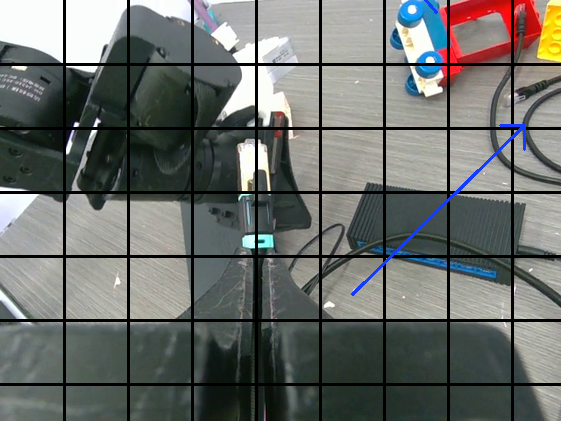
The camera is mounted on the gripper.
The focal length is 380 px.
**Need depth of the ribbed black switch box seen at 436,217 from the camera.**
Approx. 34.3 centimeters.

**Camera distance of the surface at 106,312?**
Approx. 45.2 centimeters.

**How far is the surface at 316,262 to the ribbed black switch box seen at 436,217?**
Approx. 12.3 centimeters.

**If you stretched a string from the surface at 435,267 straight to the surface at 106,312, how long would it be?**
Approx. 37.5 centimeters.

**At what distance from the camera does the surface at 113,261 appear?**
Approx. 49.8 centimeters.

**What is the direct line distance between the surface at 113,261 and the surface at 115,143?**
Approx. 32.2 centimeters.

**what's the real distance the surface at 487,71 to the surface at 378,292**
Approx. 30.3 centimeters.

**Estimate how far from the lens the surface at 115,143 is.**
Approx. 22.1 centimeters.

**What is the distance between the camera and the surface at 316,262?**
Approx. 39.1 centimeters.

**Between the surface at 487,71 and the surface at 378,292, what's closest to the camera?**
The surface at 378,292.

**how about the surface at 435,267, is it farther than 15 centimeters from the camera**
Yes.

